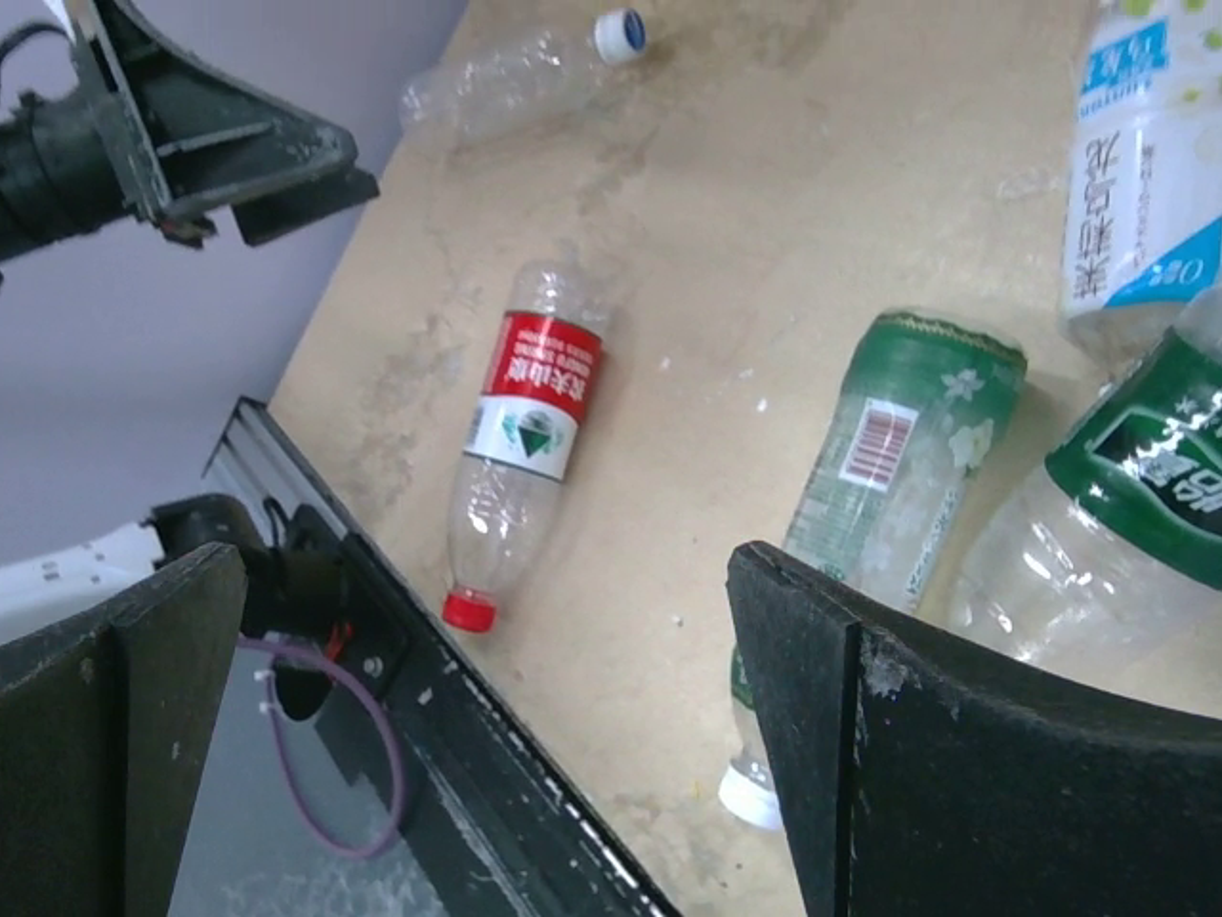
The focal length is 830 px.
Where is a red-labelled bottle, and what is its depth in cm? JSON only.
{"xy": [547, 352], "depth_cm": 48.0}
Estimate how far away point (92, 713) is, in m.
0.094
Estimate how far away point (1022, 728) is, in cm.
6.9
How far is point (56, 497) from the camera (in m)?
0.789
